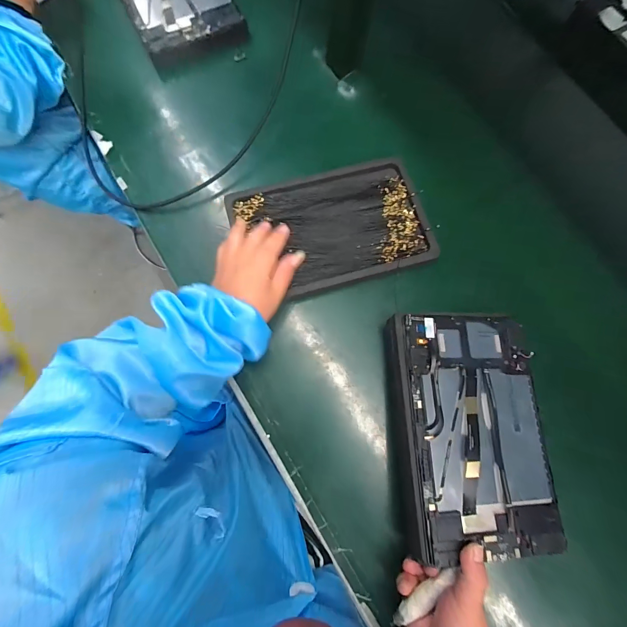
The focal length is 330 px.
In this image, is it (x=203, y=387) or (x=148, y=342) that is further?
(x=203, y=387)

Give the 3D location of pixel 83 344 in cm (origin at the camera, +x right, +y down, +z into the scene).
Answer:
(-21.5, 2.9, 31.1)

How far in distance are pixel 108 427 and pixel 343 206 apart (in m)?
0.352

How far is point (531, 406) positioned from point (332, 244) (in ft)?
0.979

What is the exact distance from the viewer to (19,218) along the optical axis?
4.015 ft

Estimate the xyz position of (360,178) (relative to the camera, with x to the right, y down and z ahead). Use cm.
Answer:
(6.5, -18.5, 45.2)

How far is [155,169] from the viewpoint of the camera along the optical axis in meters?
0.469

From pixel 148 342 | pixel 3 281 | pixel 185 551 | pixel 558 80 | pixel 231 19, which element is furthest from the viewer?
pixel 3 281

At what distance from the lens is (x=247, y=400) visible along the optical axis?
0.391 meters

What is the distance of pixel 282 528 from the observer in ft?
1.040

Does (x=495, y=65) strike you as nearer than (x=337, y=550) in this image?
No

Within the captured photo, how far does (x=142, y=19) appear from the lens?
49.3 cm

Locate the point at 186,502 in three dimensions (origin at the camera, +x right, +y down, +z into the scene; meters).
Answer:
(-0.096, 0.142, 0.250)

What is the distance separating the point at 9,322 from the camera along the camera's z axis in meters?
1.203

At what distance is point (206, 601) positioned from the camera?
199 mm

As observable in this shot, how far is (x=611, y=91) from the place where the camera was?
0.546 m

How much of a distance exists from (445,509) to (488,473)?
0.061 meters

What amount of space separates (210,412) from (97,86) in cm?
51.1

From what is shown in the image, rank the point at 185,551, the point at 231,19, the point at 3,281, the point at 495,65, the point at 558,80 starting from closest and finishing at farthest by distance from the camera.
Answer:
1. the point at 185,551
2. the point at 231,19
3. the point at 558,80
4. the point at 495,65
5. the point at 3,281

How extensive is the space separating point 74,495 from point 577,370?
0.574 meters

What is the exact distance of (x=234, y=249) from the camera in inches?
13.67
